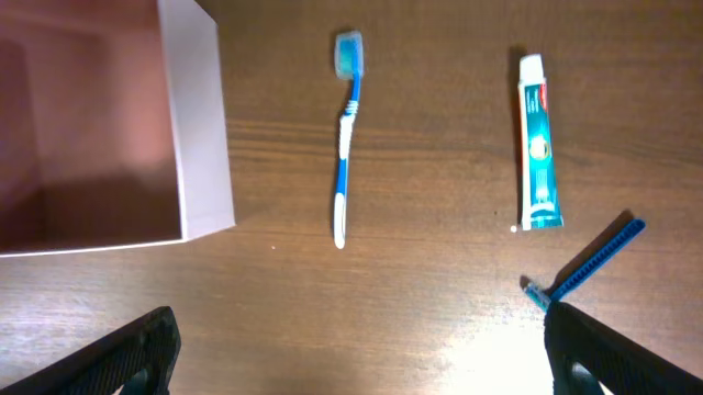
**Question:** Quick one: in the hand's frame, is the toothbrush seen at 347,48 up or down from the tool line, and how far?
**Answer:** 6.0 centimetres up

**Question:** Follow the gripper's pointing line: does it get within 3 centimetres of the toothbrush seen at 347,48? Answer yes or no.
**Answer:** No

